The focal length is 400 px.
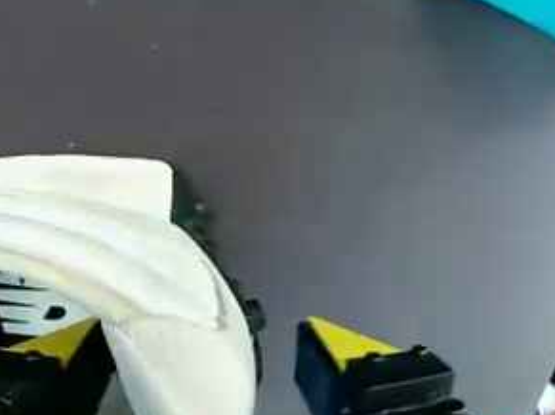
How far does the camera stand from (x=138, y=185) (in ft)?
0.418

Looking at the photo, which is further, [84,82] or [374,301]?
[374,301]

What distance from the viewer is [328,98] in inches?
6.91

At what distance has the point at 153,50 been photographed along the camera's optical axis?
0.141m

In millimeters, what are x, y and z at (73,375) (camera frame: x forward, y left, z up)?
(77, 44, -40)

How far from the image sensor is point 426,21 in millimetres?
190

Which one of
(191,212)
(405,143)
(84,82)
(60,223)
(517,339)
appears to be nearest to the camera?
(60,223)

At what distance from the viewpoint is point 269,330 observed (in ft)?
0.626

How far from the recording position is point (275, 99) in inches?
6.53

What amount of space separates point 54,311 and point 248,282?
0.296 feet

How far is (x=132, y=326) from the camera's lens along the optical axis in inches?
2.59

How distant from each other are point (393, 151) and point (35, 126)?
0.539 ft

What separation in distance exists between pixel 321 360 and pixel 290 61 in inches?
4.84

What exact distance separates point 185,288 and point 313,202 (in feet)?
0.368

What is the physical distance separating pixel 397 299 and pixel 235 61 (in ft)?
0.512

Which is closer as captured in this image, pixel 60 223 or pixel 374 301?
pixel 60 223

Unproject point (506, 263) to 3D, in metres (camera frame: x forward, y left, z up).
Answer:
(0.263, -0.172, -0.044)

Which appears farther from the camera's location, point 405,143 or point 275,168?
point 405,143

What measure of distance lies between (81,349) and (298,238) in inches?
4.57

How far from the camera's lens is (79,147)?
0.455 feet

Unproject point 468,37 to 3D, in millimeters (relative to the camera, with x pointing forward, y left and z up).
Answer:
(205, -118, 96)

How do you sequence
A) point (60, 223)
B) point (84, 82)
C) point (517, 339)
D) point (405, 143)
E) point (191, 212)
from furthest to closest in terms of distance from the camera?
point (517, 339) → point (405, 143) → point (191, 212) → point (84, 82) → point (60, 223)

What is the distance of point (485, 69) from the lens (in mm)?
215
